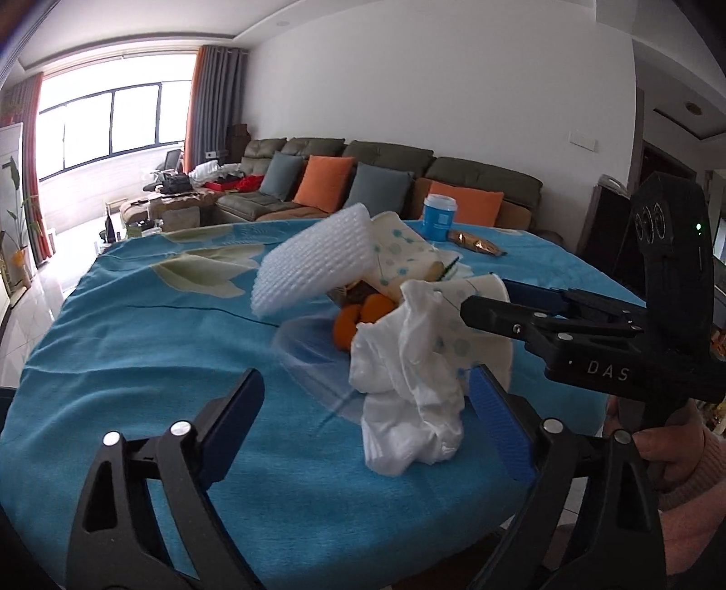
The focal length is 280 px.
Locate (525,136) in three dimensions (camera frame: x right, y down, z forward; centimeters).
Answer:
(92.5, -91.5, 124.8)

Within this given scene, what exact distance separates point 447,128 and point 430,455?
74.36 inches

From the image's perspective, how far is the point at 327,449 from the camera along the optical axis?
0.126 meters

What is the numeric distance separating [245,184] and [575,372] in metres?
2.616

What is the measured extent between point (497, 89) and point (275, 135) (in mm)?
2330

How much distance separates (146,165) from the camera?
301.5cm

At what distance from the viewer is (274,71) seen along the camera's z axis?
2342mm

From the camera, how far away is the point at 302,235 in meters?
0.216

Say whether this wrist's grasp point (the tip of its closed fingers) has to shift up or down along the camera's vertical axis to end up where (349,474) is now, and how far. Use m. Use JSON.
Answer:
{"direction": "down", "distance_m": 0.053}

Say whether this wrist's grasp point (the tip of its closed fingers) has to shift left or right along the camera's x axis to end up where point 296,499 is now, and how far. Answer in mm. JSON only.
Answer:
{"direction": "left", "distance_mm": 32}

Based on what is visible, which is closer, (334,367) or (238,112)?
(334,367)

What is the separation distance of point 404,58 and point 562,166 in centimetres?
135.7

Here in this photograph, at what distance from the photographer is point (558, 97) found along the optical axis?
101.6cm

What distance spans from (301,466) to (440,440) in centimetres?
7.0

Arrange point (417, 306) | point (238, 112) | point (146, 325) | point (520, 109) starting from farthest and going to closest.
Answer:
point (238, 112), point (520, 109), point (146, 325), point (417, 306)

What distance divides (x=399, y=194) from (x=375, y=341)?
1510mm

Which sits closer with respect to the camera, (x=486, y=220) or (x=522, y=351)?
(x=522, y=351)

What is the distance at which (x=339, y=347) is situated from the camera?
0.637 feet

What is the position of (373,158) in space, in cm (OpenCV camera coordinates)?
(4.5, -91.8, 174.8)

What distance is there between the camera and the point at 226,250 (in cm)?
32.0

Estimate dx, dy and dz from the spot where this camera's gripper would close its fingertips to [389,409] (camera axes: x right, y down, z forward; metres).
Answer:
(0.013, 0.029, 0.014)

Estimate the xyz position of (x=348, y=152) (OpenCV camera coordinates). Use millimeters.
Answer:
(-131, -1032, 1864)

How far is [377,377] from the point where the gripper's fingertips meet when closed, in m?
0.024

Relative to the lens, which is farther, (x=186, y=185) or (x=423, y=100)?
(x=186, y=185)

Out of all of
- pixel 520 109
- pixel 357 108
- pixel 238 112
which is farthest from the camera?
pixel 238 112

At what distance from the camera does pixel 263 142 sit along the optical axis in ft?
8.095

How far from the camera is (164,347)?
16.2 cm
